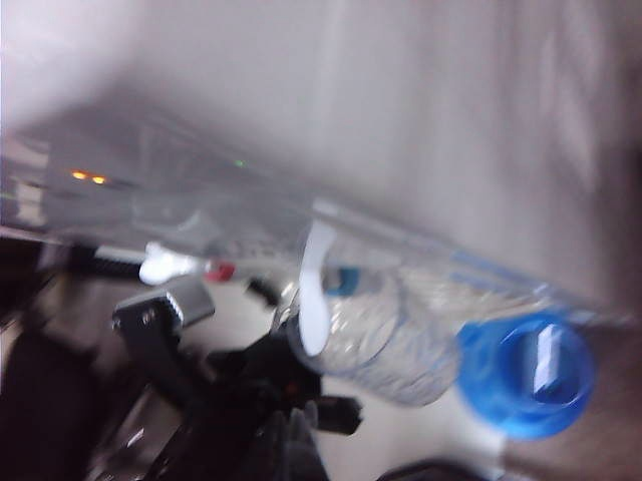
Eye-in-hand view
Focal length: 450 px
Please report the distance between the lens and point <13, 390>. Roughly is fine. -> Maybe 45 inches.
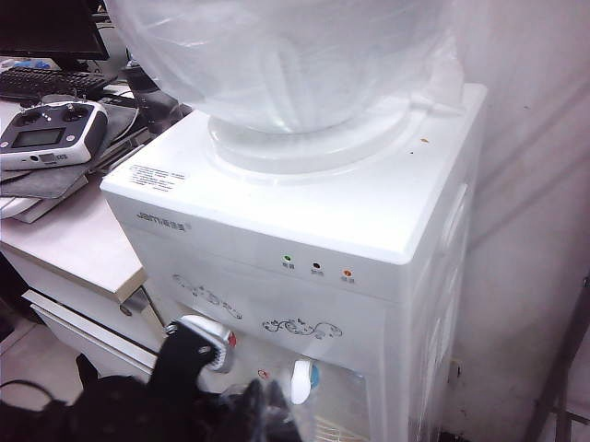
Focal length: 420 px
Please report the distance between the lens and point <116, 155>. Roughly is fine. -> Maybe 31 inches.
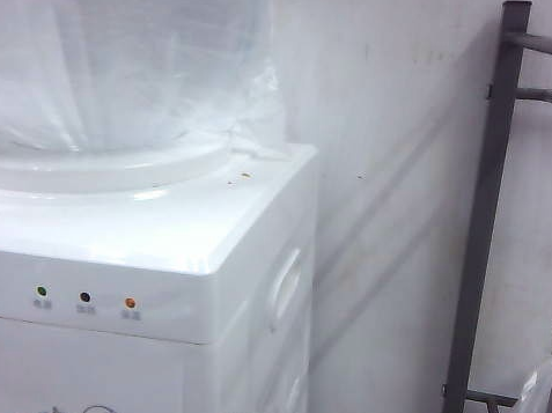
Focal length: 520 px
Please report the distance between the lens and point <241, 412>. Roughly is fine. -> Maybe 13 inches.
